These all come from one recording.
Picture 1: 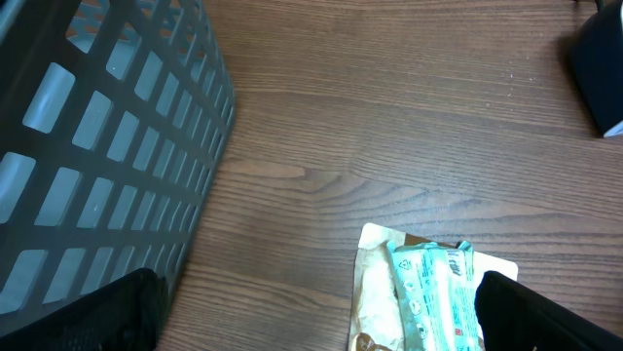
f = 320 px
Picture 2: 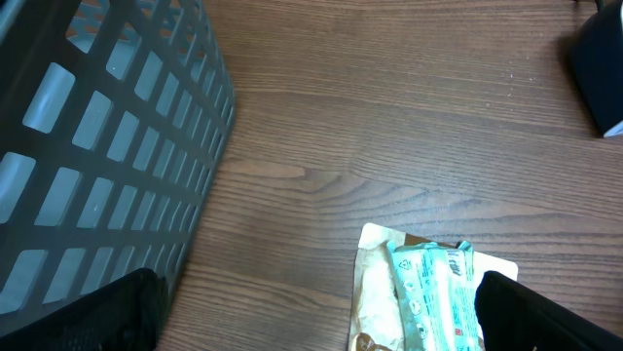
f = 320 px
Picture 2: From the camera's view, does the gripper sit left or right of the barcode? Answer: Left.
